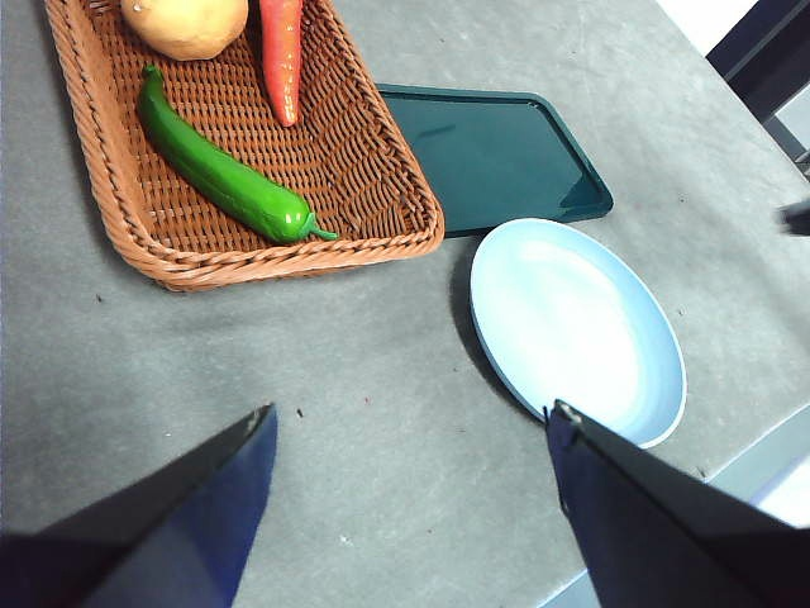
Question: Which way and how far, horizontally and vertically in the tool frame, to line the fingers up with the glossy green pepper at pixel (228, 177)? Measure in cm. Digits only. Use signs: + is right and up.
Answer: -10.9, 2.3

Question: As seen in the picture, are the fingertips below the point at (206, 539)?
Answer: no

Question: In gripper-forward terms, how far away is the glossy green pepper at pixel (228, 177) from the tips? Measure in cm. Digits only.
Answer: 22.9

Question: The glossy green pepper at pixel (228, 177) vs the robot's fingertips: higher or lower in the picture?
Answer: higher

